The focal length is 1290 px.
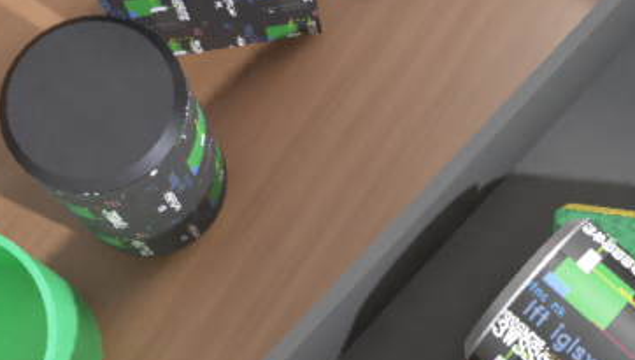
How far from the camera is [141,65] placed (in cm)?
46.0

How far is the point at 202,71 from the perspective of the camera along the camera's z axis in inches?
23.14

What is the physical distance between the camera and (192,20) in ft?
1.811

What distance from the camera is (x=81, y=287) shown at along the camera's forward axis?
566 mm
